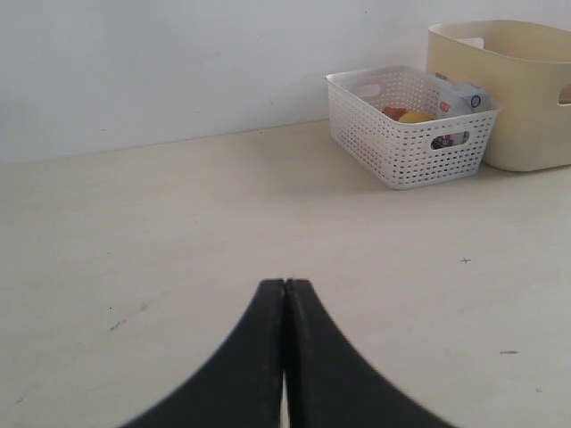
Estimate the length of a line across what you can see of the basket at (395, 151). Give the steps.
Real span ≈ 21.9 cm
Edge pixels: (329, 101), (482, 156)
Apparent span = √((482 − 329)² + (156 − 101)²) = 163 px
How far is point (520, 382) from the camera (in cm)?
31.4
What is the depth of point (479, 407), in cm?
29.8
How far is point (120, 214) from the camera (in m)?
0.511
